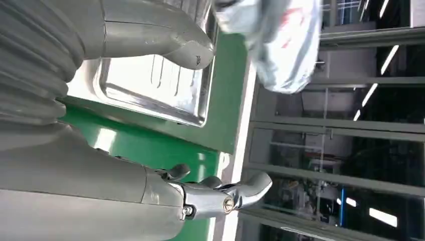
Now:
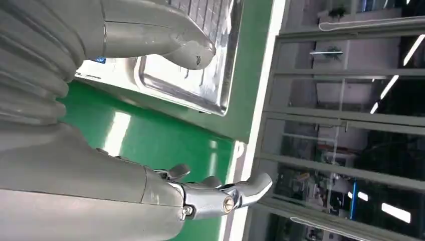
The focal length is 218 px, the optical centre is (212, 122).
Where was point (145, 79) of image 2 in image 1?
[108, 88]
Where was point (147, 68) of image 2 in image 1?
[111, 77]
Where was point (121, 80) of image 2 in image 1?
[80, 90]
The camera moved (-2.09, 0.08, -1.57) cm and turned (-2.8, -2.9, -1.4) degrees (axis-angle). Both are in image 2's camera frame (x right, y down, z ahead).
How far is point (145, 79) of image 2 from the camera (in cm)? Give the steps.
In image 1: (108, 88)
Lens distortion: small
Corrected for the turn = (108, 88) rotated by (2.8, 2.9, 1.4) degrees = (121, 76)
Shift in x = 121 - 145 = -24 px
Pixels from centre = 121 - 212 = -91 px
Depth = (focal length * move right - pixels from centre * move ahead) / shift = (218 * (-2.09) - (-91) * (-1.57)) / (-24) = (-455.62 - 142.87) / (-24) = -598.49 / (-24) = 24.9 cm
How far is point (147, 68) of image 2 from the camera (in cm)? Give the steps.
In image 1: (111, 77)
Lens distortion: small
Corrected for the turn = (111, 77) rotated by (2.8, 2.9, 1.4) degrees = (124, 65)
Shift in x = 124 - 147 = -23 px
Pixels from centre = 124 - 212 = -88 px
Depth = (focal length * move right - pixels from centre * move ahead) / shift = (218 * (-2.09) - (-88) * (-1.57)) / (-23) = (-455.62 - 138.16) / (-23) = -593.78 / (-23) = 25.8 cm
